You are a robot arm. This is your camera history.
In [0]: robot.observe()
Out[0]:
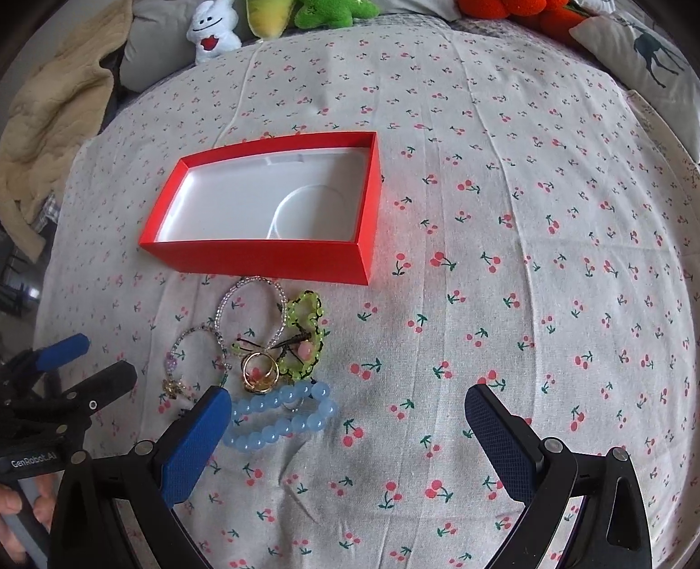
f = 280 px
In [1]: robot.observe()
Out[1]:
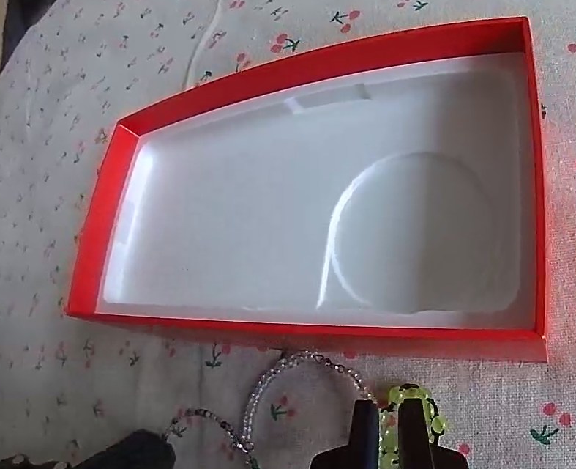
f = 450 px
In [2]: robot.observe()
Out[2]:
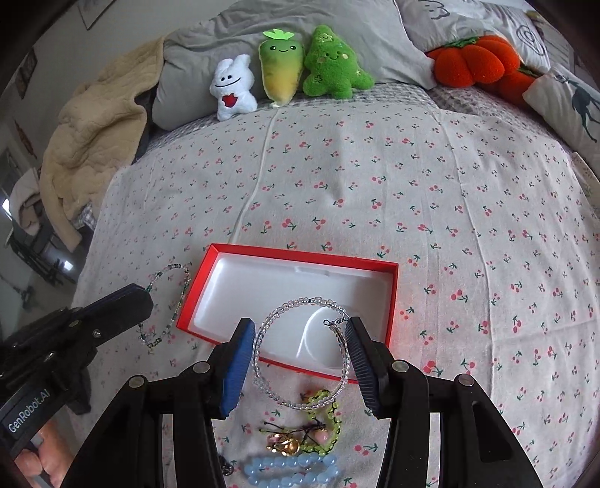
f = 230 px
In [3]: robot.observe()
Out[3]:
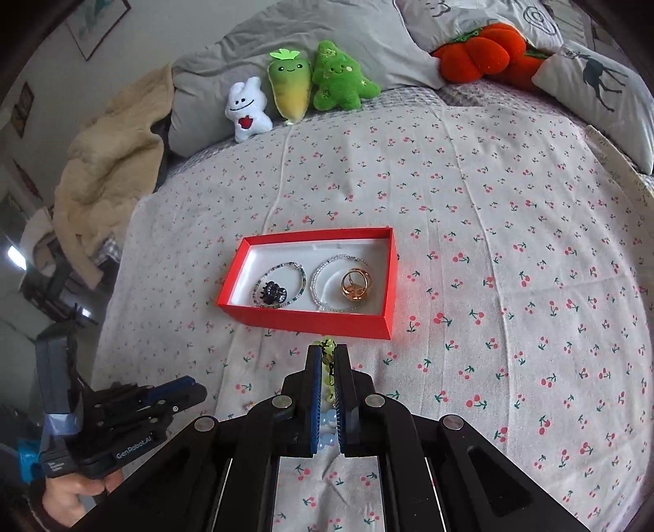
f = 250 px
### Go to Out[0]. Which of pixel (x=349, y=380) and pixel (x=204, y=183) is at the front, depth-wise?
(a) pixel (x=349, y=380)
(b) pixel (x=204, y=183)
a

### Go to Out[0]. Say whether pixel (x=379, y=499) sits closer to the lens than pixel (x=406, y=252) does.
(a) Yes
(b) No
a

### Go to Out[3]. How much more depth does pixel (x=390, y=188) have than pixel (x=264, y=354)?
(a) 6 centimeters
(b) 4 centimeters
a

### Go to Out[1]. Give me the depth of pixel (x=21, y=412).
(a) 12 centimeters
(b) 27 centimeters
b

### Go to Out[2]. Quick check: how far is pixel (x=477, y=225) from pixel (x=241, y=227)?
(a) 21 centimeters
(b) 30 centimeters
b

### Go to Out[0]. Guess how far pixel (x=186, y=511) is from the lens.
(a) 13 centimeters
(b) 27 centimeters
a

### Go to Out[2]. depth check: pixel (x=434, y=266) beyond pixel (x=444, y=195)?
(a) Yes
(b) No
b

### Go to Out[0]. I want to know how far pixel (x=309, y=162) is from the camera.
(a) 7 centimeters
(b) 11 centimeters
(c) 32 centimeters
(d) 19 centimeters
d

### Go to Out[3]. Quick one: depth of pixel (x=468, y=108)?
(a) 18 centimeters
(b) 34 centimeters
b

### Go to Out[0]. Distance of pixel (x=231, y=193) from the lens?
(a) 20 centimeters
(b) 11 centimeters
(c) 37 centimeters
a

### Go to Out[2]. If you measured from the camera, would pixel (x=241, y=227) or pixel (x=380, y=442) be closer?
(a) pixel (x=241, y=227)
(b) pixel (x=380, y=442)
b

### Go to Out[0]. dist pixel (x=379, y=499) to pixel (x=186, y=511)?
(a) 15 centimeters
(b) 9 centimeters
a

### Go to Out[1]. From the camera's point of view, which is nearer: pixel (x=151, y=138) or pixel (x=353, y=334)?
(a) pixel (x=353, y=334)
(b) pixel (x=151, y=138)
a

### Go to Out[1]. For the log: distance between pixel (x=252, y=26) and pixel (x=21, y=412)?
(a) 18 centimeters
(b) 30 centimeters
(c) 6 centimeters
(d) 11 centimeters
b

